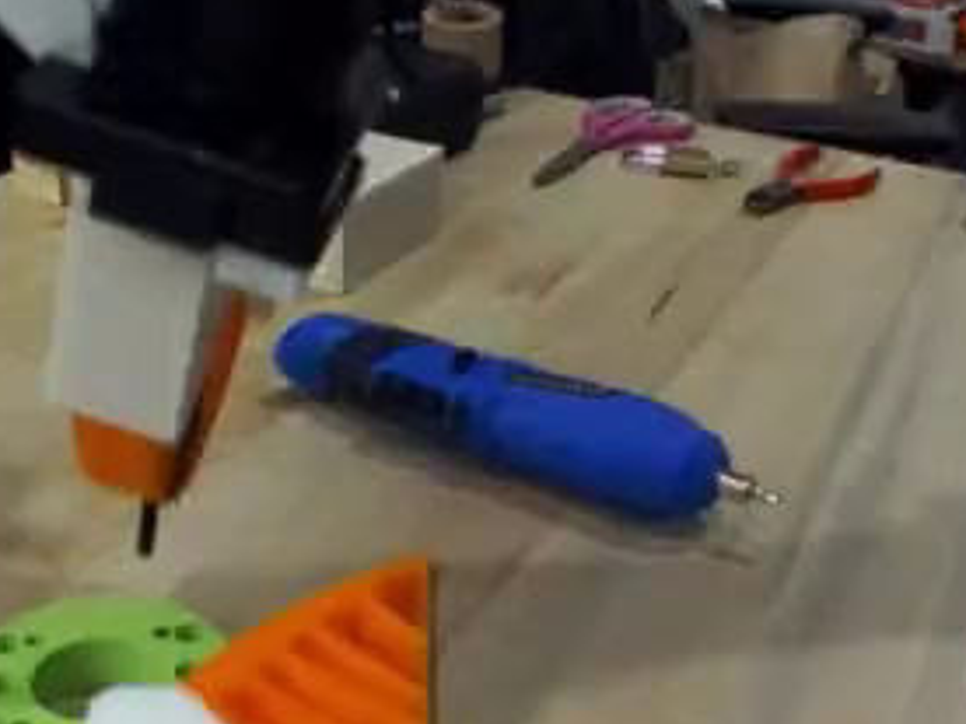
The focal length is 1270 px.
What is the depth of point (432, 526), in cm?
50.3
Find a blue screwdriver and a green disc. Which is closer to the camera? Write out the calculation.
Blue screwdriver: pixel (547, 428), depth ≈ 50.6 cm
Green disc: pixel (89, 641), depth ≈ 40.5 cm
Compare the depths: 40.5 < 50.6
Answer: green disc
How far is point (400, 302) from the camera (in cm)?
67.9
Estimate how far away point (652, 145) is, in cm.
90.8
